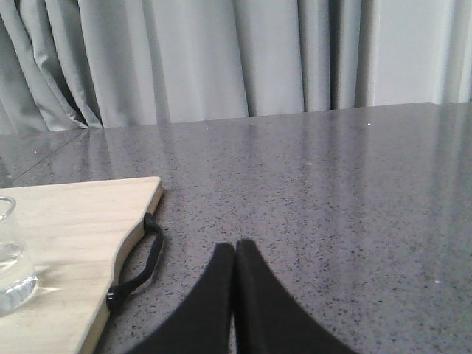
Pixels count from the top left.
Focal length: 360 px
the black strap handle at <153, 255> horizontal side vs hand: Left.
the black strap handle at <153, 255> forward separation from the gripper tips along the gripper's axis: 5.5 inches.
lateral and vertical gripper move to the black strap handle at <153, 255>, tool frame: Left: 2.5 inches, down: 3.5 inches.
